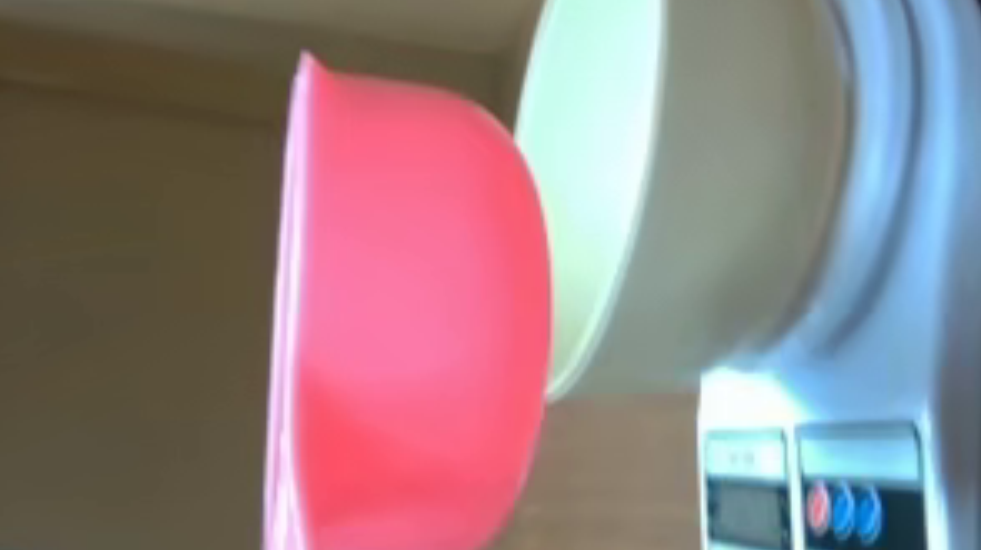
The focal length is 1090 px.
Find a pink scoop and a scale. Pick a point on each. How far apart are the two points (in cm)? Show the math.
Pink scoop: at (408, 311), depth: about 11.9 cm
Scale: at (845, 418), depth: about 31.3 cm
Offset in the image plane: about 14.4 cm
Depth offset = 31.3 - 11.9 = 19.4 cm
Straight-line distance = sqrt(offset in the image plane^2 + depth offset^2) = sqrt(14.4^2 + 19.4^2) = 24.2 cm
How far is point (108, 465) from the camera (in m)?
1.106
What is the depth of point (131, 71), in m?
1.161
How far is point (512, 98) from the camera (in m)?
1.048
